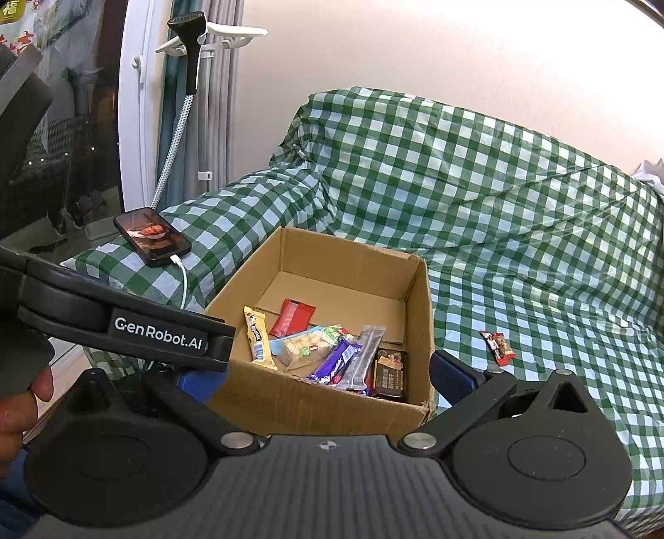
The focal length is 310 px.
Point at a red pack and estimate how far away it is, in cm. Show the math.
Position in the image: (291, 317)
Edge pixels: (280, 315), (307, 328)
Size in the image = √((307 - 280)² + (328 - 315)²) = 30 px
True size ≈ 5.0 cm
Distance from the camera = focal length · true size / size in the image = 310 · 5.0 / 30 = 51.7 cm
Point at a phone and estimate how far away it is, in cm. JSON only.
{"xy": [152, 243], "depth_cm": 39.8}
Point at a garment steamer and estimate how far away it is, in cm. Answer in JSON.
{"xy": [189, 54], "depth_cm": 64.5}
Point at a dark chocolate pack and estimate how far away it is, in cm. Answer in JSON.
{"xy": [390, 373], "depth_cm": 42.3}
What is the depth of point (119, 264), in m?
0.355
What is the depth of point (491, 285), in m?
0.748
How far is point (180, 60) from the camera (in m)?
0.753
